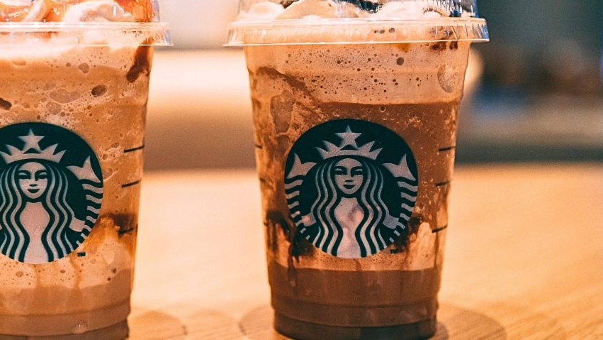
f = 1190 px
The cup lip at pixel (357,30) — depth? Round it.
Around 45 cm.

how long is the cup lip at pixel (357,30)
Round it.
Probably 10 cm.

